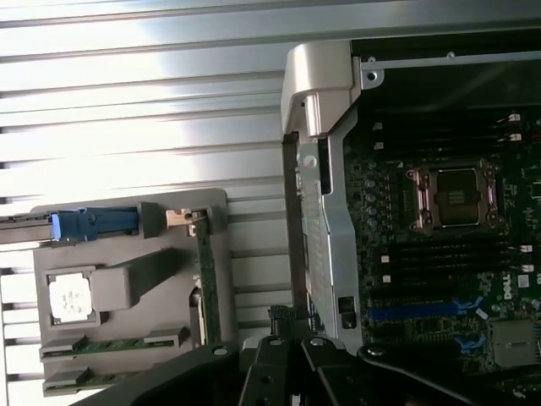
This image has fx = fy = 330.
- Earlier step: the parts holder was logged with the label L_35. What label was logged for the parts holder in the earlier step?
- The label L_35
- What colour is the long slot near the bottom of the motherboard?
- Blue
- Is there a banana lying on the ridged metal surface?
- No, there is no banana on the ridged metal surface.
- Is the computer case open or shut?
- Open
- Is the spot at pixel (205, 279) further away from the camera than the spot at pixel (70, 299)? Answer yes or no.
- No
